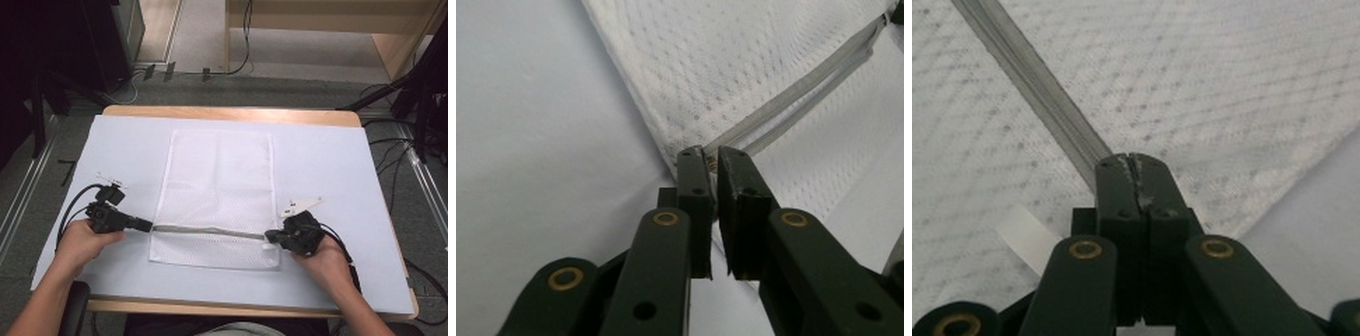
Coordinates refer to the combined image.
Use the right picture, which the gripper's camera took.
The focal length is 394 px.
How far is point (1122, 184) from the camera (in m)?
0.084
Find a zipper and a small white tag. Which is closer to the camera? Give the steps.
Zipper: pixel (1012, 58), depth ≈ 13.2 cm
Small white tag: pixel (1025, 233), depth ≈ 9.3 cm
Comparison: 9.3 < 13.2
Closer to the camera: small white tag
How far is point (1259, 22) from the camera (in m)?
0.129
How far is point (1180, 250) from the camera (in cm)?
7.5
